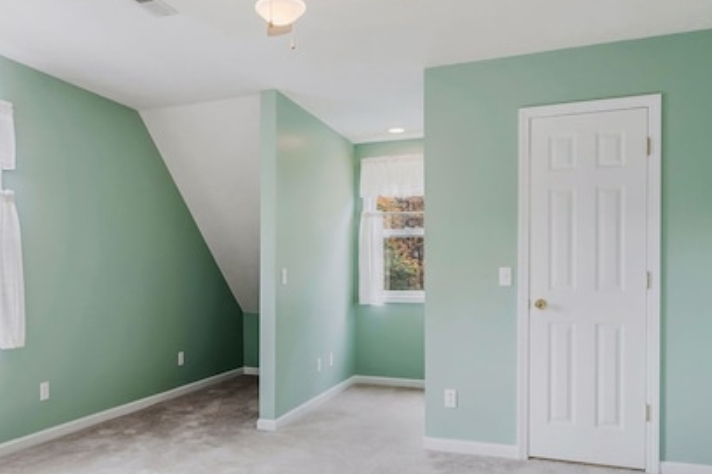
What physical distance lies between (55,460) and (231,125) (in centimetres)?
279

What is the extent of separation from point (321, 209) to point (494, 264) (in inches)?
75.0

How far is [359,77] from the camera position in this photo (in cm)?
423

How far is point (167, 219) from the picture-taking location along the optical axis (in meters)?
5.21

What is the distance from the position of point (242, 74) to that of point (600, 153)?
2.31 meters

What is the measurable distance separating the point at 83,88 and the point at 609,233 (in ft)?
12.1

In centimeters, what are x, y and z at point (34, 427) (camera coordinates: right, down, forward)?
(-216, 128, 367)

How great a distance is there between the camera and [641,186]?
3697 mm

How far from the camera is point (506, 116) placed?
13.0ft

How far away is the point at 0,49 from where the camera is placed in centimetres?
346

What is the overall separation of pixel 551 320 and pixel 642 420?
2.42 feet

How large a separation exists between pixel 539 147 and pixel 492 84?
0.51 meters

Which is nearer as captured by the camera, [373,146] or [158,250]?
[158,250]

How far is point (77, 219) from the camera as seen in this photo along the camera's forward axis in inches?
163

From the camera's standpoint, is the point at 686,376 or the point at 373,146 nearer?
the point at 686,376

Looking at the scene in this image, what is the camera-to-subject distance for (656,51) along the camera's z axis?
3.74 m

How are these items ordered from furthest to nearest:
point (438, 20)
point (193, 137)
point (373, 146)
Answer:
1. point (373, 146)
2. point (193, 137)
3. point (438, 20)

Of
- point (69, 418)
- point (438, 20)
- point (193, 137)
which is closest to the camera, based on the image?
point (438, 20)

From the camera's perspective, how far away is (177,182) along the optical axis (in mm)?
5344

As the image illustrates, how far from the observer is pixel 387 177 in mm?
6128

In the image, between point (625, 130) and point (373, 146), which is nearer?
point (625, 130)

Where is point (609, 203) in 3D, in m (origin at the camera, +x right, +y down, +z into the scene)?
(1.47, -0.18, 3.74)

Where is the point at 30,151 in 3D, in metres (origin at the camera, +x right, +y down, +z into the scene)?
(-2.17, -0.58, 3.76)
